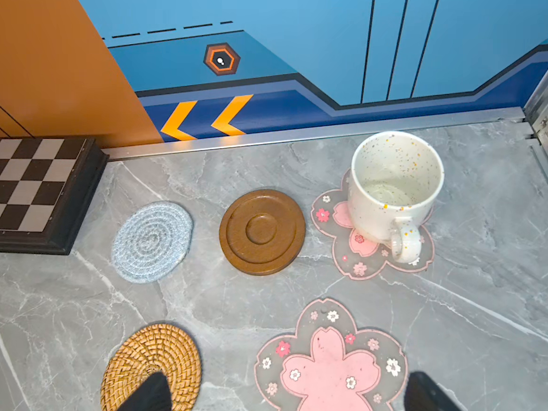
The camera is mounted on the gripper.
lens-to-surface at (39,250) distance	43.5 cm
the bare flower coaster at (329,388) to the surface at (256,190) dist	23.5 cm
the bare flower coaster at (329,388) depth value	31.4 cm
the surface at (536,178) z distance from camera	39.0 cm
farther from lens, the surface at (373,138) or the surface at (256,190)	the surface at (256,190)
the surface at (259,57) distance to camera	41.2 cm
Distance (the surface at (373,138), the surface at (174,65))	27.3 cm
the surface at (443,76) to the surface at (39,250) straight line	59.3 cm
